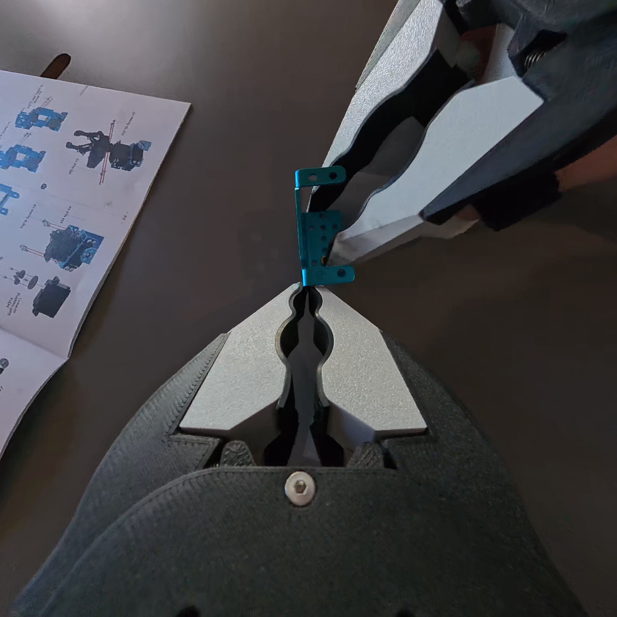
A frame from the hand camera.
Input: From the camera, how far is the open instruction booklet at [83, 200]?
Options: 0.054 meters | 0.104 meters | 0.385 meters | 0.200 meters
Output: 0.200 meters
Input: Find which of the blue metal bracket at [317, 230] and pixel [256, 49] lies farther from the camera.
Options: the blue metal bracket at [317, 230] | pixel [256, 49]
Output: pixel [256, 49]
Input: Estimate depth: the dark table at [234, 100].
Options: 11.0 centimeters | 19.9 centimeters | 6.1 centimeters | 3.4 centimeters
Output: 19.9 centimeters
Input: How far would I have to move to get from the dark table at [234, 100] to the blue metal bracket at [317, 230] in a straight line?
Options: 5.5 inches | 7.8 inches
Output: 5.5 inches
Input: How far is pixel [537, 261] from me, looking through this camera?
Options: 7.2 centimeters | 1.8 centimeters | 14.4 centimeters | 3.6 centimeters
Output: 14.4 centimeters
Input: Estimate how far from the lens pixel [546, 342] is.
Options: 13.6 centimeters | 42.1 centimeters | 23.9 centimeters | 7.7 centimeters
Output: 13.6 centimeters
